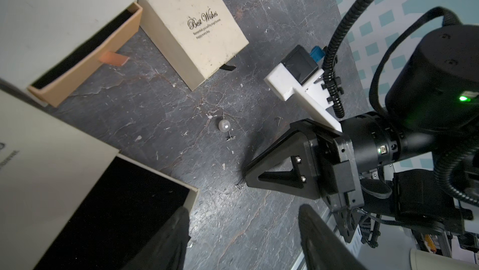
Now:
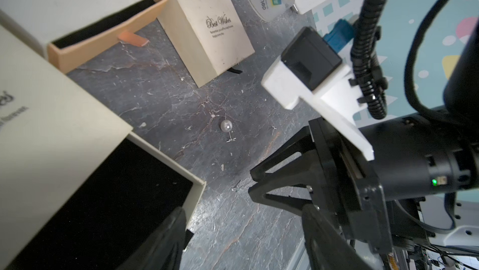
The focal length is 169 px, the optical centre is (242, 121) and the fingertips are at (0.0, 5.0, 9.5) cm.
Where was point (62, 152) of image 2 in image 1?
[55, 183]
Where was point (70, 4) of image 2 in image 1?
[42, 43]
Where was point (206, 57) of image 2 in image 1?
[191, 62]
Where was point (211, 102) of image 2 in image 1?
[207, 103]
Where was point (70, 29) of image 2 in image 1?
[46, 68]
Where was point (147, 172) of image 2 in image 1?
[142, 186]
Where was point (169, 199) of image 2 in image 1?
[167, 206]
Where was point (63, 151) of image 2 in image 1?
[56, 183]
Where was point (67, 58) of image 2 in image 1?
[50, 95]
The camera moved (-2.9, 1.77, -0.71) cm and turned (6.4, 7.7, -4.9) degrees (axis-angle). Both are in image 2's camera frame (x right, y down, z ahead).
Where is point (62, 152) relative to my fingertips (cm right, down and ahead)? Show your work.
Same point in image 1: (55, 183)
Lens distortion: small
With the camera's turn undone = (55, 183) rotated by (-6.4, -7.7, 4.9) degrees = (-24, 198)
Shift in x = -24 - 62 = -86 px
Pixels from centre = -24 - 242 = -266 px
Depth = (focal length * move right - pixels from centre * move ahead) / shift = (169 * (-2.9) - (-266) * (-0.71)) / (-86) = (-490.1 - 188.86) / (-86) = -678.96 / (-86) = 7.9 cm
Right of the camera = (x - centre x) * depth / focal length = (62 - 242) * 7.9 / 169 = -8.4 cm
Down from the camera = (y - centre y) * depth / focal length = (152 - 121) * 7.9 / 169 = 1.4 cm
Offset = (right, down, depth) - fingertips = (-8.4, 1.4, 7.9) - (0.0, 5.0, 9.5) = (-8.4, -3.6, -1.6) cm
Is that point where the fingertips would close? no
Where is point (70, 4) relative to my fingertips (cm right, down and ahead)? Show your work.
Same point in image 1: (42, 43)
Lens distortion: small
With the camera's turn undone = (42, 43) rotated by (-6.4, -7.7, 4.9) degrees = (0, 33)
Shift in x = 0 - 70 = -70 px
Pixels from centre = 0 - 242 = -242 px
Depth = (focal length * move right - pixels from centre * move ahead) / shift = (169 * (-2.9) - (-242) * (-0.71)) / (-70) = (-490.1 - 171.82) / (-70) = -661.92 / (-70) = 9.5 cm
Right of the camera ~ -9.7 cm
Down from the camera ~ -6.1 cm
Offset = (right, down, depth) - fingertips = (-9.7, -6.1, 9.5) - (0.0, 5.0, 9.5) = (-9.7, -11.1, 0.0) cm
Is that point where the fingertips would close? no
